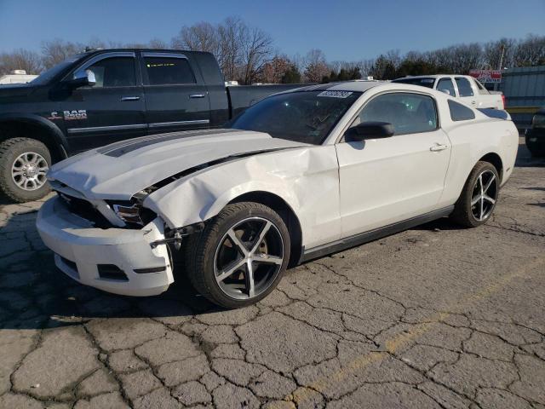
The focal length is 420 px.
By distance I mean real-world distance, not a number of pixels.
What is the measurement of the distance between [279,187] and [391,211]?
125cm

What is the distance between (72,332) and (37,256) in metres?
1.55

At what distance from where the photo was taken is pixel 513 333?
8.66 ft

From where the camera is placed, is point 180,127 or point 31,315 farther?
point 180,127

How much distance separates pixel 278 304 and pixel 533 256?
2471mm

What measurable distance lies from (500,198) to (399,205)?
3.05m

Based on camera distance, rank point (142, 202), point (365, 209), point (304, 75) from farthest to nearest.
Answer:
1. point (304, 75)
2. point (365, 209)
3. point (142, 202)

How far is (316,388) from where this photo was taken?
85.6 inches

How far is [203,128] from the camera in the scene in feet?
22.2

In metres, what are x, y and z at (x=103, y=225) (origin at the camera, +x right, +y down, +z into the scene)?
(-1.10, 0.14, 2.77)

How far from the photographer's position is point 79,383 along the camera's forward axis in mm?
2227

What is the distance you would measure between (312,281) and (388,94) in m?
1.81

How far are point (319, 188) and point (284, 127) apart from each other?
2.72ft

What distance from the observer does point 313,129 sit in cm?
351

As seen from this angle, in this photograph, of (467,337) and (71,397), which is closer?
(71,397)

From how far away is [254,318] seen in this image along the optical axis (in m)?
2.87

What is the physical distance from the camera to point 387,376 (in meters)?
2.26

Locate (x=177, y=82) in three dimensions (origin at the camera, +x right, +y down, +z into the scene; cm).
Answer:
(-146, -189, 655)

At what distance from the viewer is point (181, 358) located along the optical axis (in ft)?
7.99

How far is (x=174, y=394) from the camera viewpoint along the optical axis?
2143 mm

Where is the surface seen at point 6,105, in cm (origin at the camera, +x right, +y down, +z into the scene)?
(-342, -127, 546)

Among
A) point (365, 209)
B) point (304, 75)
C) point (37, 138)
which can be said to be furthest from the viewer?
point (304, 75)

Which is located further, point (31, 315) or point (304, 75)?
point (304, 75)
